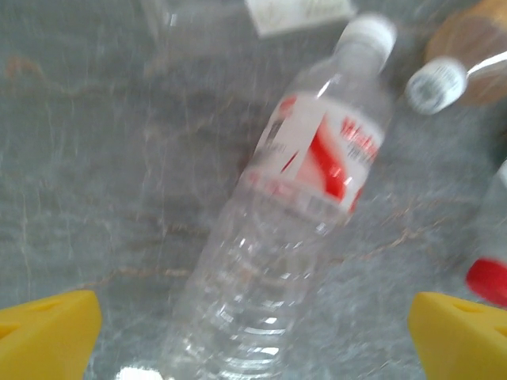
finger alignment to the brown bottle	Right: 13.8 centimetres / up: 5.6 centimetres.
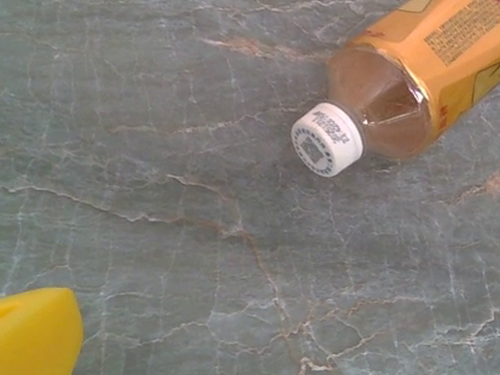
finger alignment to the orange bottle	Right: 5.1 centimetres / up: 1.0 centimetres.
